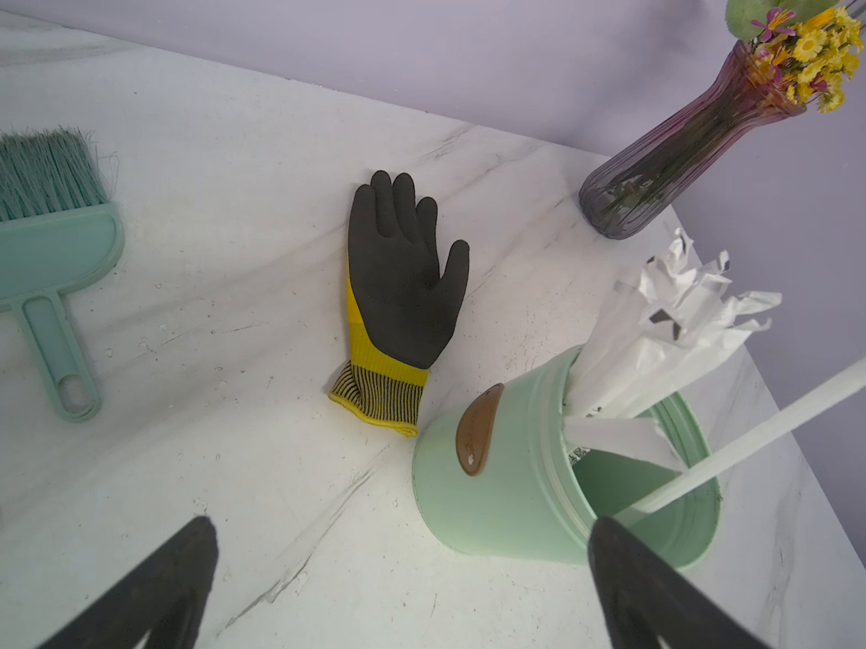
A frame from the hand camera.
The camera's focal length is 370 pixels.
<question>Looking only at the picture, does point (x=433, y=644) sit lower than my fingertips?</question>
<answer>yes</answer>
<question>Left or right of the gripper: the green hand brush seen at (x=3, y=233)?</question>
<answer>left</answer>
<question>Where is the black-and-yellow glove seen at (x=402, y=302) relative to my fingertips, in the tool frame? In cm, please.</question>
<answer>left: 0.4; down: 4.2; forward: 24.0</answer>
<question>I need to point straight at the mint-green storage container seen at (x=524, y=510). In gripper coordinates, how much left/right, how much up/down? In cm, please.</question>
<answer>right: 5.9; down: 7.4</answer>
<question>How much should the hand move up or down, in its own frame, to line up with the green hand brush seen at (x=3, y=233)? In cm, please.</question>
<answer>up: 3.2</answer>
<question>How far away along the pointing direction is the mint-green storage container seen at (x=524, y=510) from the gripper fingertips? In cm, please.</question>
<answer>6.6</answer>
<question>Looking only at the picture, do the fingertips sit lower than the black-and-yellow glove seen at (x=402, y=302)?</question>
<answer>yes</answer>
